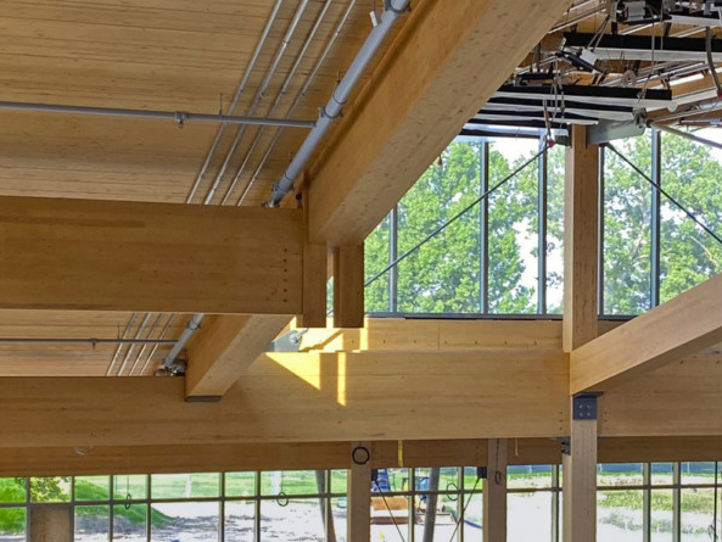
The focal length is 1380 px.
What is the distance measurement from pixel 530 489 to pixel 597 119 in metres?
9.86

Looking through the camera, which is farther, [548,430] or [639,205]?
[639,205]

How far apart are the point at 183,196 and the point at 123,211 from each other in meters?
1.03

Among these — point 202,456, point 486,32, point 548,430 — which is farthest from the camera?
point 202,456

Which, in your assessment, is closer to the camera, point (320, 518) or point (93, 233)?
point (93, 233)

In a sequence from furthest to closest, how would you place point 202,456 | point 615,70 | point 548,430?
1. point 202,456
2. point 548,430
3. point 615,70

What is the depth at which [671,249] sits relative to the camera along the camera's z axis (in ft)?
62.6

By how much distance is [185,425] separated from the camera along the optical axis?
11.6 metres

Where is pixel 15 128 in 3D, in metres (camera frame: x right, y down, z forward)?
(-1.79, -0.73, 7.25)

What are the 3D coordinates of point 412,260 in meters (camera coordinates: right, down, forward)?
(0.67, -0.13, 18.02)

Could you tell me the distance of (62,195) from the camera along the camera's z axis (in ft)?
28.8

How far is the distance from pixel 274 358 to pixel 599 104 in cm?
378

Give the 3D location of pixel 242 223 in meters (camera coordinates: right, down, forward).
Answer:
(-0.66, -0.26, 7.78)

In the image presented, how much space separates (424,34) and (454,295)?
1233cm

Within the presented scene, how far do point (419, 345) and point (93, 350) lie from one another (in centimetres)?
595

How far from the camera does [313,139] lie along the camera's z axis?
6.79m

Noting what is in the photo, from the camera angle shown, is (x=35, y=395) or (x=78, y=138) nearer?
(x=78, y=138)

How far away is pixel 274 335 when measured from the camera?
879cm

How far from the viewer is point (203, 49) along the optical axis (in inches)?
242

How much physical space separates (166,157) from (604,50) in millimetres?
2509

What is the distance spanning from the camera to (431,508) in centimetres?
1830

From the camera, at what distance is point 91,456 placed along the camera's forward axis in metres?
17.0

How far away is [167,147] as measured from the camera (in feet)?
24.9
